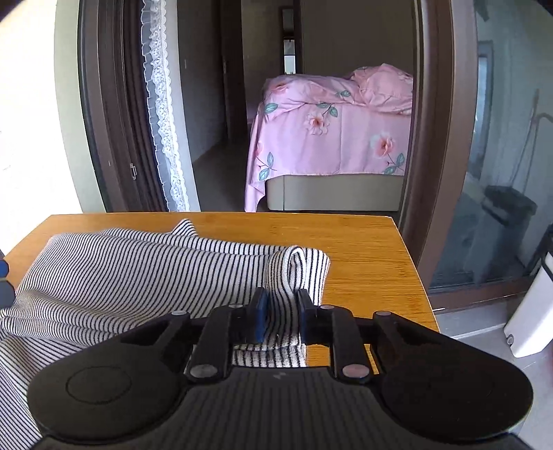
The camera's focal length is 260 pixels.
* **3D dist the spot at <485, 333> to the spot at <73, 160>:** 51.9 inches
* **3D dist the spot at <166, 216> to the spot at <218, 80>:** 105.1 inches
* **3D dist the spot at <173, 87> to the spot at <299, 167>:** 25.1 inches
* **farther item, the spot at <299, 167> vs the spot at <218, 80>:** The spot at <218, 80>
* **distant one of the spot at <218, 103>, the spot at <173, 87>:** The spot at <218, 103>
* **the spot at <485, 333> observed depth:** 25.5 inches
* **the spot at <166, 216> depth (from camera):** 12.8 inches
